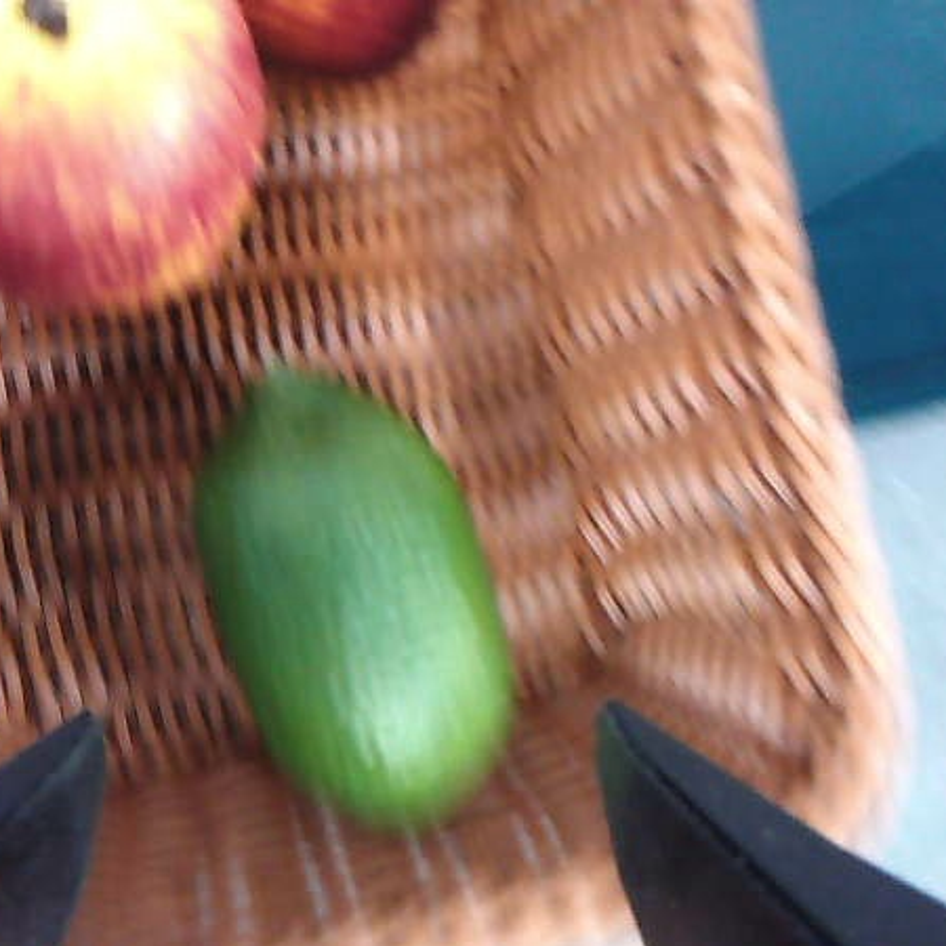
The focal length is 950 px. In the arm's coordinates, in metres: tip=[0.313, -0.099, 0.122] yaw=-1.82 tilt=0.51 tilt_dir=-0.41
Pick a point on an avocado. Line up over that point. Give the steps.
Avocado: at (352, 598)
Where the gripper would land: (339, 713)
Error right in the image ~ 0.002 m
Error up in the image ~ 0.020 m
Image right, in the arm's axes = (cos(yaw), sin(yaw)) = (cos(-1.82), sin(-1.82)) = (-0.247, -0.969)
Image up, in the arm's axes = (-sin(yaw), cos(yaw)) = (0.969, -0.247)
Move = error right * image right + error up * image up = 0.002 * (-0.247, -0.969) + 0.020 * (0.969, -0.247) = (0.019, -0.007) m
Target = tip + move = (0.313, -0.099) + (0.019, -0.007) = (0.332, -0.106) m
Distance to move = sqrt(0.019**2 + (-0.007)**2) = 0.02025 m
Lined up to begin with (within 0.02 m)? 0.02025 >= 0.02, so no
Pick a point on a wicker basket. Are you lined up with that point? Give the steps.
Wicker basket: at (656, 423)
Where the gripper would land: (339, 713)
Error right in the image ~ 0.067 m
Error up in the image ~ 0.057 m
Image right, in the arm's axes = (cos(yaw), sin(yaw)) = (cos(-1.82), sin(-1.82)) = (-0.247, -0.969)
Image up, in the arm's axes = (-sin(yaw), cos(yaw)) = (0.969, -0.247)
Move = error right * image right + error up * image up = 0.067 * (-0.247, -0.969) + 0.057 * (0.969, -0.247) = (0.039, -0.079) m
Target = tip + move = (0.313, -0.099) + (0.039, -0.079) = (0.352, -0.178) m
Distance to move = sqrt(0.039**2 + (-0.079)**2) = 0.088 m
Lined up (within 0.02 m)? 0.088 >= 0.02, so no
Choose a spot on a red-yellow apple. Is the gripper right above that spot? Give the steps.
Red-yellow apple: at (55, 139)
Where the gripper would land: (339, 713)
Error right in the image ~ -0.046 m
Error up in the image ~ 0.091 m
Image right, in the arm's axes = (cos(yaw), sin(yaw)) = (cos(-1.82), sin(-1.82)) = (-0.247, -0.969)
Image up, in the arm's axes = (-sin(yaw), cos(yaw)) = (0.969, -0.247)
Move = error right * image right + error up * image up = -0.046 * (-0.247, -0.969) + 0.091 * (0.969, -0.247) = (0.100, 0.022) m
Target = tip + move = (0.313, -0.099) + (0.100, 0.022) = (0.413, -0.077) m
Distance to move = sqrt(0.100**2 + 0.022**2) = 0.102 m
Lined up (within 0.02 m)? 0.102 >= 0.02, so no
